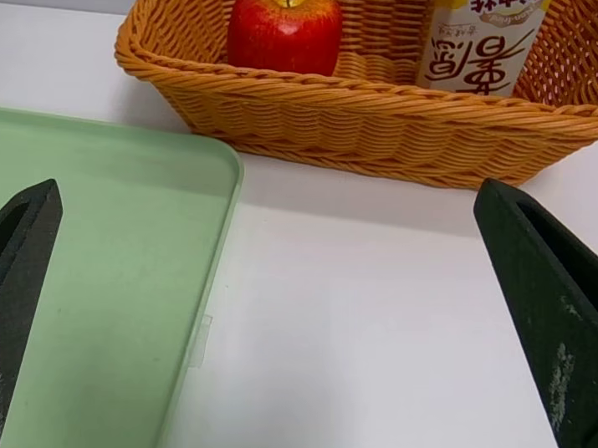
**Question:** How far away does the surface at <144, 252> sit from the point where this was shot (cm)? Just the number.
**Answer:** 32.5

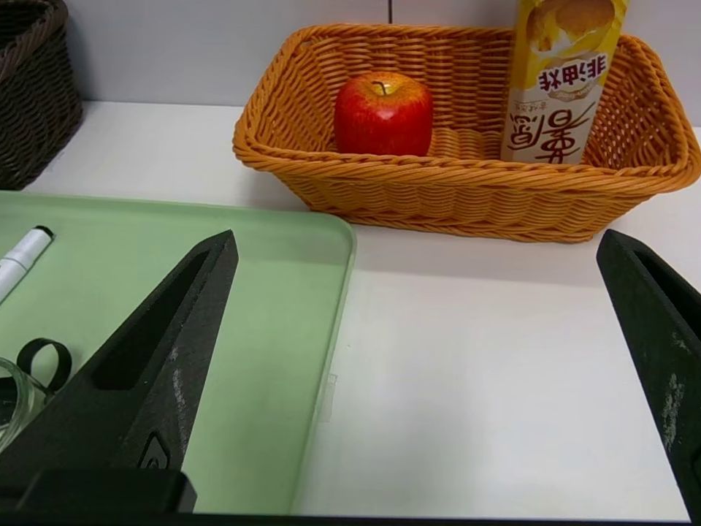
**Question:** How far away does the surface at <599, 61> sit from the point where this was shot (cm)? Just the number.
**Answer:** 29.1

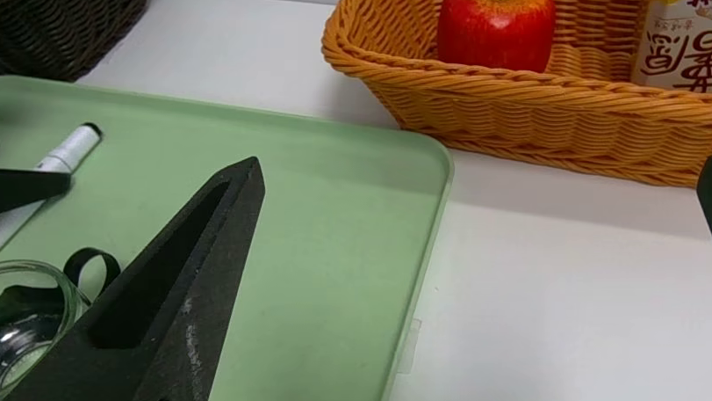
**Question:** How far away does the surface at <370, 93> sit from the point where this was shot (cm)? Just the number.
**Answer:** 44.7

